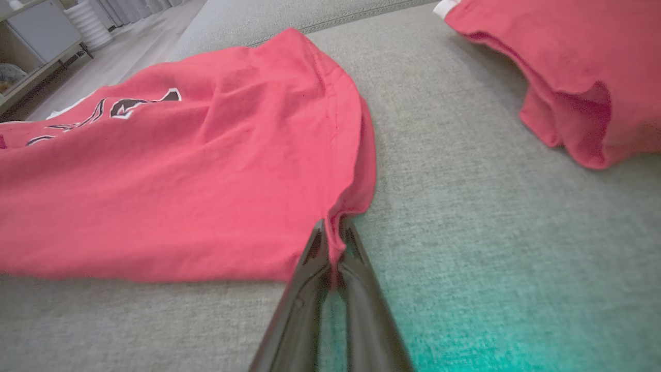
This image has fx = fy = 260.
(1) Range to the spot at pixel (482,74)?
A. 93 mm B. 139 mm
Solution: B. 139 mm
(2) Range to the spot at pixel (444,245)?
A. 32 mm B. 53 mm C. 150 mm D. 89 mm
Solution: D. 89 mm
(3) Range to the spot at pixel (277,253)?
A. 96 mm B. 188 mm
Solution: A. 96 mm
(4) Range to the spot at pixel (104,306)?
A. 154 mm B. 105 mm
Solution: B. 105 mm
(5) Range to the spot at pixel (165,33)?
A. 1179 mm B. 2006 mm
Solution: B. 2006 mm
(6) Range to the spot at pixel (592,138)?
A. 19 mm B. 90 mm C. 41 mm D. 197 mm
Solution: B. 90 mm
